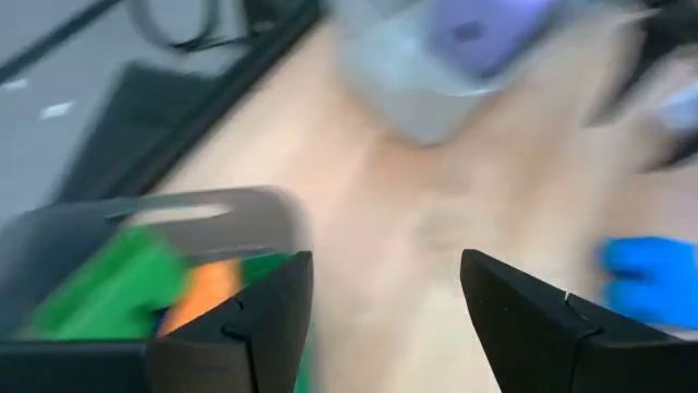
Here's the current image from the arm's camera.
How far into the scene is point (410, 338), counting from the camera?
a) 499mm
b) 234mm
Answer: b
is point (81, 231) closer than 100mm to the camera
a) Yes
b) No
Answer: b
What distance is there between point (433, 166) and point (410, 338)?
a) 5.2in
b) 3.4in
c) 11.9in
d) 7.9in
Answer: a
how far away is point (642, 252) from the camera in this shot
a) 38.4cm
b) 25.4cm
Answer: b
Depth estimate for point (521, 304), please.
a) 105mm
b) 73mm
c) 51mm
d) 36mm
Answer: b
